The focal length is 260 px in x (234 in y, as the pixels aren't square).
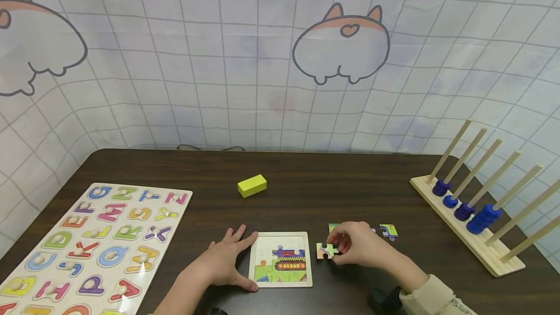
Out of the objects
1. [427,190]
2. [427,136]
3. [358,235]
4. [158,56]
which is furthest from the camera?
[427,136]

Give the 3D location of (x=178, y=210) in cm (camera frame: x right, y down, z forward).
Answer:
(-21.3, 12.2, 55.6)

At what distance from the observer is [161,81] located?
0.59 meters

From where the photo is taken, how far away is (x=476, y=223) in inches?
20.38

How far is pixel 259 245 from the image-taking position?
50.4 centimetres

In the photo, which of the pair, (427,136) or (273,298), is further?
(427,136)

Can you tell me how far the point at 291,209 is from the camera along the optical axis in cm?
58.3

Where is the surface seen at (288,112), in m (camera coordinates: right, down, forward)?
(0.022, -0.128, 0.655)

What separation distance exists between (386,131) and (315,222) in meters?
0.35

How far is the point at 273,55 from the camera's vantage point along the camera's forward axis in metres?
0.54

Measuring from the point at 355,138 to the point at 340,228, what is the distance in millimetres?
350

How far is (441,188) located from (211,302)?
0.55 m

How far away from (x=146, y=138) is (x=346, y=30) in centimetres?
59.4

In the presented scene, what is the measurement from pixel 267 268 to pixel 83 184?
46.7cm

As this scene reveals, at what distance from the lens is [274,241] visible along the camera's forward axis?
51.0 cm

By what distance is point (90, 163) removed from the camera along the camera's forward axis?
0.66 metres

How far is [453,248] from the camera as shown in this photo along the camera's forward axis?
20.04 inches

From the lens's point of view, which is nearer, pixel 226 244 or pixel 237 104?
pixel 226 244

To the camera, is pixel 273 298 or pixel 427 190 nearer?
pixel 273 298

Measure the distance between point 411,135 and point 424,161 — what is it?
0.10 metres

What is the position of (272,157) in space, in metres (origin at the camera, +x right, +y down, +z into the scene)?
(-0.020, -0.001, 0.730)

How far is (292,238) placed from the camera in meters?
0.51

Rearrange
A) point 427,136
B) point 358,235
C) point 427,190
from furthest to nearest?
point 427,136 > point 427,190 > point 358,235
